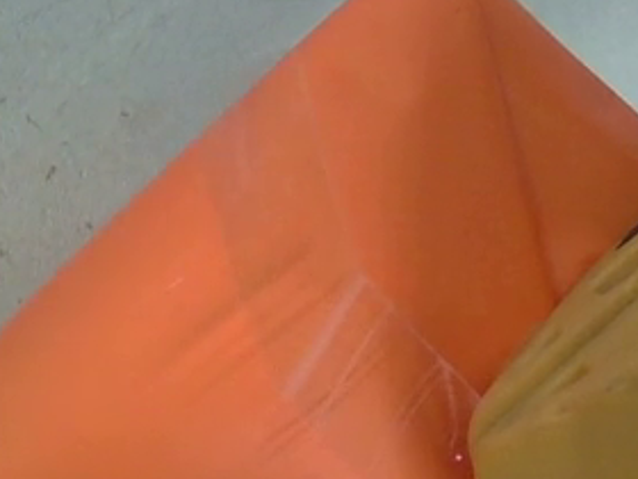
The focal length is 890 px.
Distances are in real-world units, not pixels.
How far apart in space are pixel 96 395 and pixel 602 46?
0.965 ft

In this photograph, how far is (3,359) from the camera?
0.087 m

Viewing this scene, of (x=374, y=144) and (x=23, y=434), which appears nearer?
(x=23, y=434)

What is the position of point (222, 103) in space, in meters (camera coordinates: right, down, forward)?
(-0.028, -0.040, 0.267)

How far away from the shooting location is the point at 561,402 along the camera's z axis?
0.083 metres

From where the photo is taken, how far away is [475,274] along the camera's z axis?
4.12 inches

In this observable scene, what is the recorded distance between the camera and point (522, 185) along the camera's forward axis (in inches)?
4.43

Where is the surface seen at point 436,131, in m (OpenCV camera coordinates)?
(0.014, -0.013, 0.107)

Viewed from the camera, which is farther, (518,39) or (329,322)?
(518,39)

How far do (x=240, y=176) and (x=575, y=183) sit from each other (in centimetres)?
4.6

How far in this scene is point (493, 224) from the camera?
0.354ft

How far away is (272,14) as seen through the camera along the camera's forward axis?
0.281 m

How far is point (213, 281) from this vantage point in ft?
0.301

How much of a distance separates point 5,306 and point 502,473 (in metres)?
0.173

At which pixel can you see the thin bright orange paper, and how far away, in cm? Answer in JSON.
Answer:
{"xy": [228, 311], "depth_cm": 9.1}

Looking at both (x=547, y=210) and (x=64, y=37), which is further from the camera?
(x=64, y=37)

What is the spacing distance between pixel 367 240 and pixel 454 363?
0.017m

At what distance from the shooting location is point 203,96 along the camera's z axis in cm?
26.5
